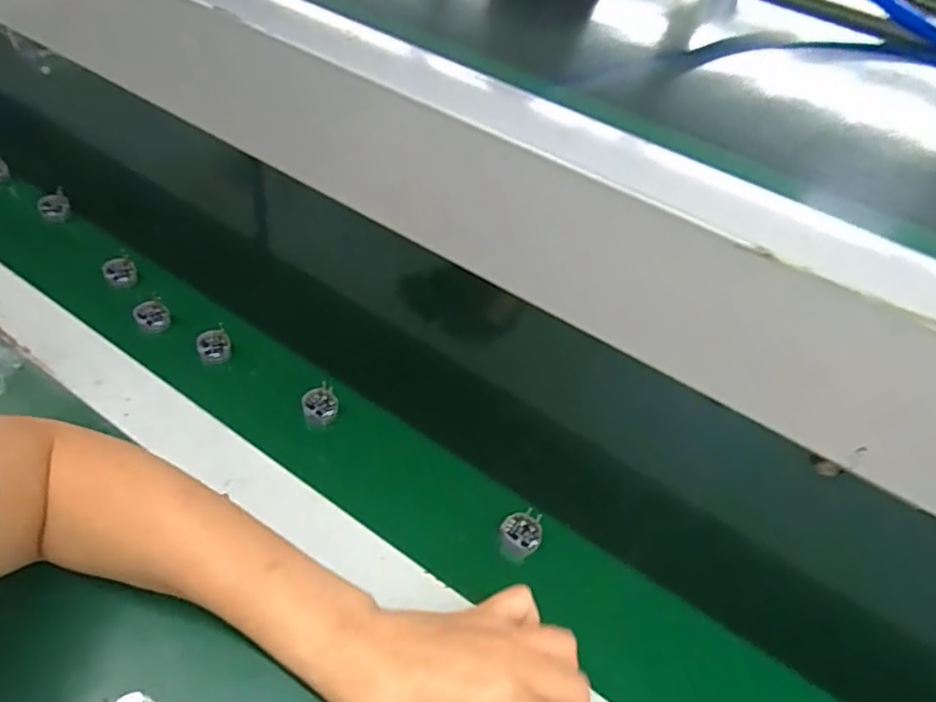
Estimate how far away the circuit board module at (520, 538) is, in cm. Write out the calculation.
Edge pixels: (518, 511), (518, 563)
Actual size ≈ 3.8 cm
Apparent size = 563 − 511 = 52 px
Focal length ≈ 600 px
Depth = focal length × actual size ÷ apparent size = 600 × 3.8 ÷ 52 = 43.8 cm
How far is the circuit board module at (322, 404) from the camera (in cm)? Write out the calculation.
Edge pixels: (323, 381), (323, 426)
Actual size ≈ 3.7 cm
Apparent size = 426 − 381 = 45 px
Depth = focal length × actual size ÷ apparent size = 600 × 3.7 ÷ 45 = 49.3 cm
